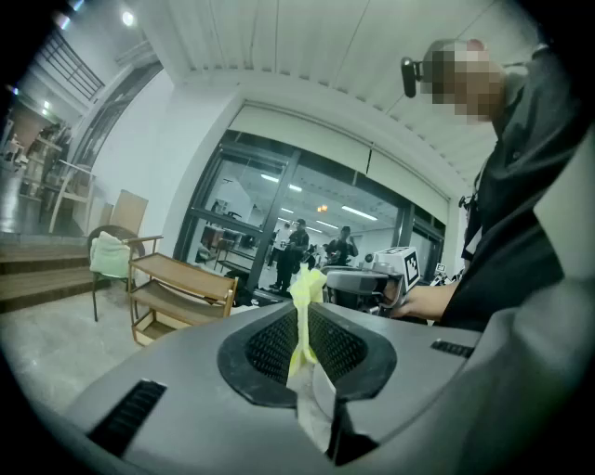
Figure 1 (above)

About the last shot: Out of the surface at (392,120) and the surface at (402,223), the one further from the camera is the surface at (402,223).
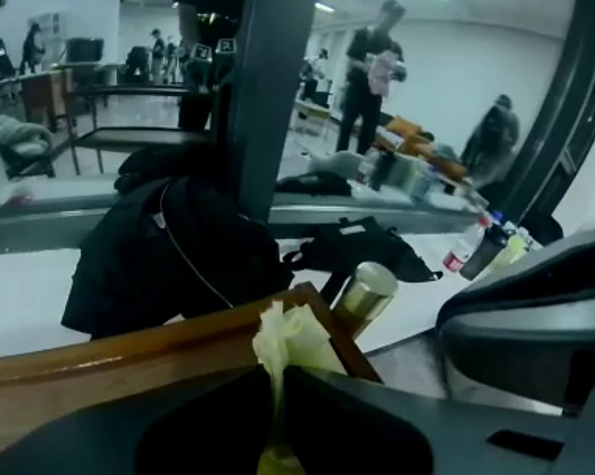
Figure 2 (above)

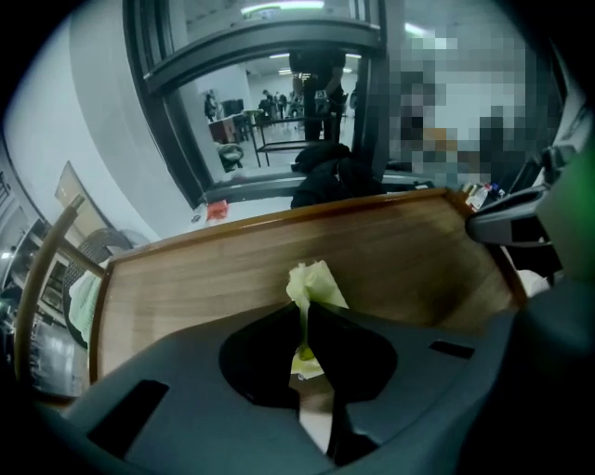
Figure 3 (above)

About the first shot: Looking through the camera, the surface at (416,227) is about 5.3 feet away.
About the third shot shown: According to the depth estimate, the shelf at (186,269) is 0.4 feet from the camera.
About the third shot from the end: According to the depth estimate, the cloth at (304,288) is 0.4 feet from the camera.
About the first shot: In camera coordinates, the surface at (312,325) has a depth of 0.3 feet.
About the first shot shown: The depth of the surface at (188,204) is 4.1 feet.
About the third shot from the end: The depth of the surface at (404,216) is 5.5 feet.
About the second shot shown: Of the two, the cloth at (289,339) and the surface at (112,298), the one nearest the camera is the cloth at (289,339).
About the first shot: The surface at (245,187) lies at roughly 4.9 feet from the camera.
